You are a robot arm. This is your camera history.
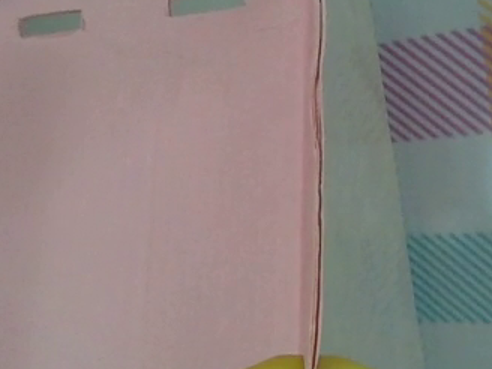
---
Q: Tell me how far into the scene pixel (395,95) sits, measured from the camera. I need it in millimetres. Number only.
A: 504
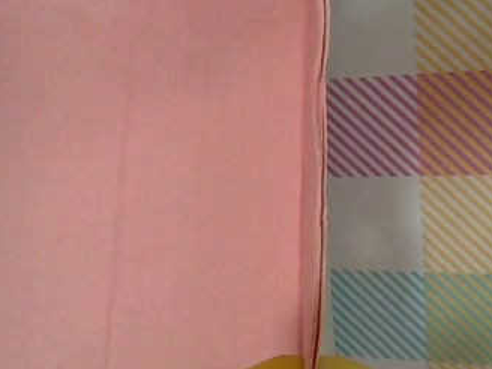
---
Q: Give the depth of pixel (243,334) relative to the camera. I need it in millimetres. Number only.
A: 119
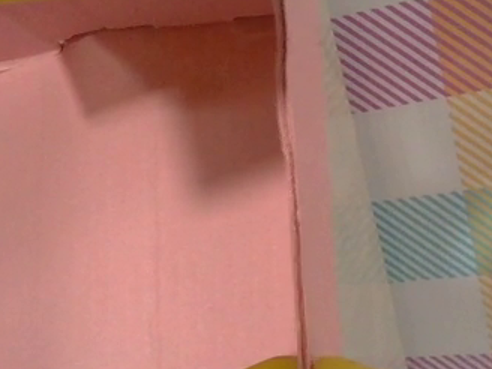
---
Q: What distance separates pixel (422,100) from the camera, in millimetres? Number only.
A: 505
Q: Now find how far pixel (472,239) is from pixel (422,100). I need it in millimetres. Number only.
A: 140
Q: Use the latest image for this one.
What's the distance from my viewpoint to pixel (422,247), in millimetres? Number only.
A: 553
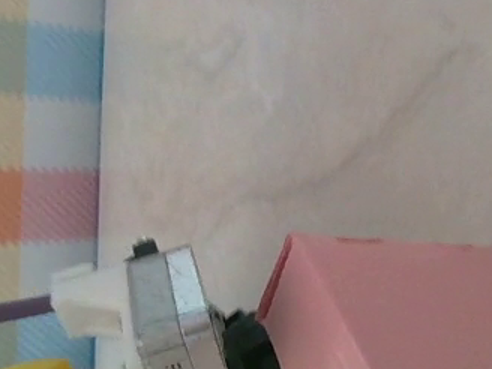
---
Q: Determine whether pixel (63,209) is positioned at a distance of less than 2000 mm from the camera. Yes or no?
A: yes
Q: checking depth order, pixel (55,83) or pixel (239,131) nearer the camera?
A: pixel (239,131)
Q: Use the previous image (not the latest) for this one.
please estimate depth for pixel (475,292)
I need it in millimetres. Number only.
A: 550
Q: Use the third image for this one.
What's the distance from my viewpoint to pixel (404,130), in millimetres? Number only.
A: 520
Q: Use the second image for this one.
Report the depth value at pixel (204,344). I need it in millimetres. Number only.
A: 120
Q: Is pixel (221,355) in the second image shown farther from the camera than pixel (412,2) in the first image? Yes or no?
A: no
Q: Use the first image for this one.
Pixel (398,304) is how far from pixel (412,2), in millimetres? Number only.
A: 250
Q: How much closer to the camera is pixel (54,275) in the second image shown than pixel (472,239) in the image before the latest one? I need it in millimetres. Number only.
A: 408
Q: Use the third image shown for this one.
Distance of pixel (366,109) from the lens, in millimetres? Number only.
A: 526
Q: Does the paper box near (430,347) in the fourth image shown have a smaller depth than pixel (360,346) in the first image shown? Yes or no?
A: yes
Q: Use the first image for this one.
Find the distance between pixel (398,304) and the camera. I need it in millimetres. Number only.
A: 475
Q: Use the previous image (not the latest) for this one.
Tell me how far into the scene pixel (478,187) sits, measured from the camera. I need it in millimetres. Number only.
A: 514
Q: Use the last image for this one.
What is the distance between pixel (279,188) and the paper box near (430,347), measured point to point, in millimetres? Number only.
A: 228
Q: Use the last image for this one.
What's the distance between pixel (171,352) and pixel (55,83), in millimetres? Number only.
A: 615
